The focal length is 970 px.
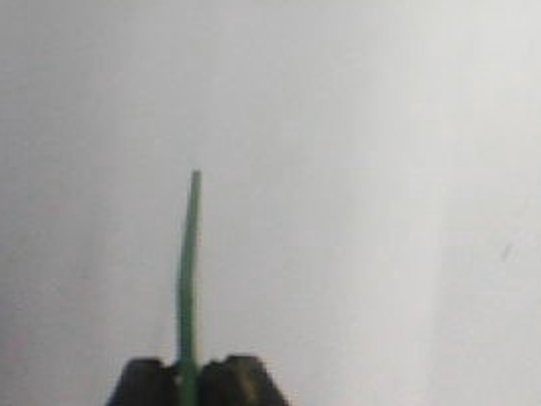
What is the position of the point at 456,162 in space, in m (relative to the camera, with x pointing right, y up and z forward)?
(0.059, 0.013, 0.320)

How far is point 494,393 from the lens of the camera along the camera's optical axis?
303 mm

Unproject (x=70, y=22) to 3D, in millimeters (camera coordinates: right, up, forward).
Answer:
(-69, 62, 334)

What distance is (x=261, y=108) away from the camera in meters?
0.326

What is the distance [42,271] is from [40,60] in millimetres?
74

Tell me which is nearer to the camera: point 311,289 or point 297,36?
point 311,289

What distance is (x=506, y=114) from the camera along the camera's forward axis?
0.324m

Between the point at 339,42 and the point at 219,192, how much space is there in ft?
0.213

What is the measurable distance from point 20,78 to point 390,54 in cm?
12.6

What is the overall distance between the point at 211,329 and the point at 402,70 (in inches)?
4.18

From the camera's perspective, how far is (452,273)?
31.2cm

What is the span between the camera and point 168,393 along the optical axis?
108 millimetres

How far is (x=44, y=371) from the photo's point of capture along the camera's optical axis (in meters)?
0.306

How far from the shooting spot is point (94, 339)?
0.308 m

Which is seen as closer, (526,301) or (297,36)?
(526,301)

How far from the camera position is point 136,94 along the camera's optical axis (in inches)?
12.89

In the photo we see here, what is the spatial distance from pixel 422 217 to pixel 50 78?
133 millimetres

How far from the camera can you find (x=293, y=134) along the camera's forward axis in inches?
12.74

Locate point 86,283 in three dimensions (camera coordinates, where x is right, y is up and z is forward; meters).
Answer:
(-0.060, -0.026, 0.313)

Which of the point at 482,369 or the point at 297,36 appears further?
the point at 297,36

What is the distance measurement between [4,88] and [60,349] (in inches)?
3.62
